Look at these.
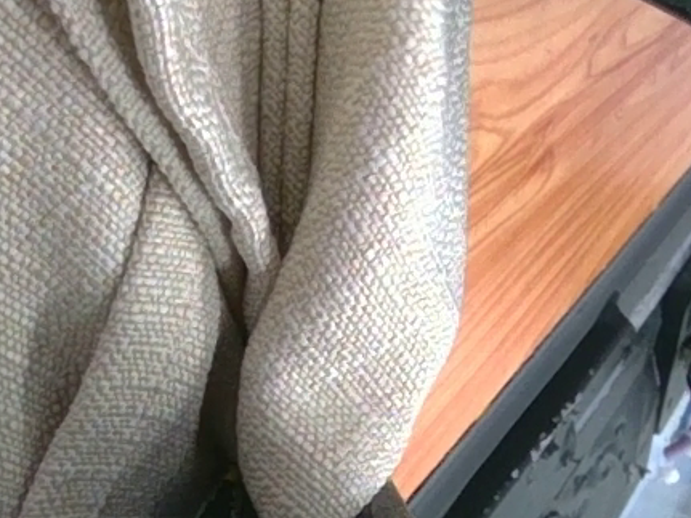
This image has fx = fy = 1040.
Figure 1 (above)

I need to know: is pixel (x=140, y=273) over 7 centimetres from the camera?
Yes
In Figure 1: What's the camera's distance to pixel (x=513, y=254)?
23.8 centimetres
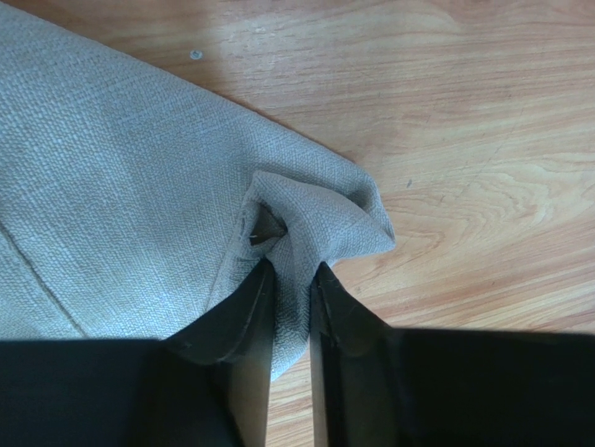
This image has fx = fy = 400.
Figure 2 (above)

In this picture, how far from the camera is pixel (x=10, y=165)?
10.5 centimetres
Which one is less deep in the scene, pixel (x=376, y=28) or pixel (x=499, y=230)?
Pixel (x=376, y=28)
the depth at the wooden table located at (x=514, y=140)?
15.9 centimetres
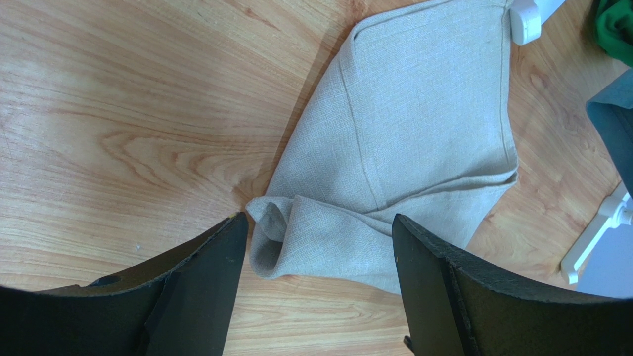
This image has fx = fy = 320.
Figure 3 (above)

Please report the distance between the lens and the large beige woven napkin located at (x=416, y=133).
25.3 centimetres
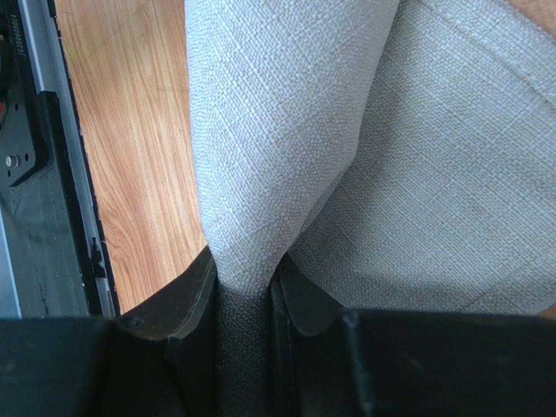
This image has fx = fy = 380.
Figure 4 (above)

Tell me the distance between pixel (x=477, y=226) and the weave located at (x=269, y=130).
6.5 centimetres
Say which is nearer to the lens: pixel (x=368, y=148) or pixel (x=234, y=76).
Pixel (x=234, y=76)
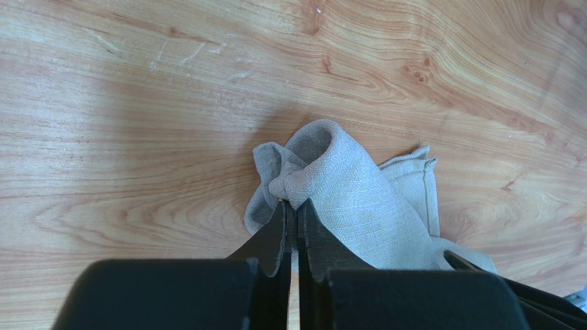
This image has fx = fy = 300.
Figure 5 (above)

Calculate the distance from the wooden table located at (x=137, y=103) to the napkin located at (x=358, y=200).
11.8 centimetres
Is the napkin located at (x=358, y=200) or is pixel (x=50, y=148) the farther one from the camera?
The napkin located at (x=358, y=200)
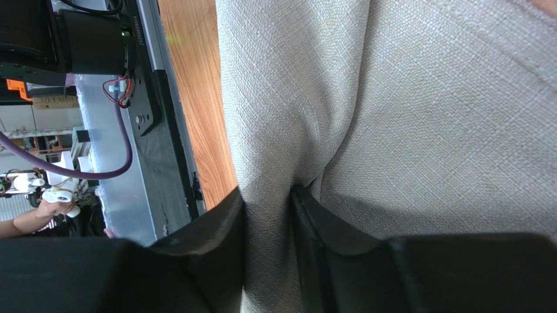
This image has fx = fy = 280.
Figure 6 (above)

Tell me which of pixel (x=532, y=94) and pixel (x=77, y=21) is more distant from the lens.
Pixel (x=77, y=21)
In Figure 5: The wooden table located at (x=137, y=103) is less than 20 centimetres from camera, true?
Yes
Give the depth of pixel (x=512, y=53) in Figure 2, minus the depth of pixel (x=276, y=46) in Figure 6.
2.2 centimetres
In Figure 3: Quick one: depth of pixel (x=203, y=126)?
16.4 centimetres
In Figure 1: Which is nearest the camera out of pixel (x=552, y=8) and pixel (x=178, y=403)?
Pixel (x=178, y=403)
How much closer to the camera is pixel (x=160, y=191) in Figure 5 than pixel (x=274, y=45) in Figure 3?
3.5 centimetres
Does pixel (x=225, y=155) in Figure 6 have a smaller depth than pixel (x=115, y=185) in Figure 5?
No
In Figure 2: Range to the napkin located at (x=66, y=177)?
11.0 centimetres
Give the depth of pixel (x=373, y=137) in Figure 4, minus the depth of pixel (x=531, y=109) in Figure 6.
4.5 centimetres
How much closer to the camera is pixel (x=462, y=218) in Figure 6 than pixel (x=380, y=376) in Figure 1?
2.9 centimetres
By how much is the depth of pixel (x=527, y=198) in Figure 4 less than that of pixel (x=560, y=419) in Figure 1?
21.2 centimetres
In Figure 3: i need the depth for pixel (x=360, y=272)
23.0 centimetres
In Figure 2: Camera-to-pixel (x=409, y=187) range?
15.5 centimetres
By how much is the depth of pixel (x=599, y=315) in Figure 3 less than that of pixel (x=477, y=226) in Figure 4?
6.8 centimetres
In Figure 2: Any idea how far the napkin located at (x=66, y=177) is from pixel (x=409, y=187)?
11.7 centimetres
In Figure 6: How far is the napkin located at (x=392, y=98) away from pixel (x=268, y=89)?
4.8 centimetres
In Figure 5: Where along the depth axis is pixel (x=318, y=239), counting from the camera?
9.2 centimetres
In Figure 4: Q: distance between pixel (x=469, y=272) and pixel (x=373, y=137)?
4.9 centimetres
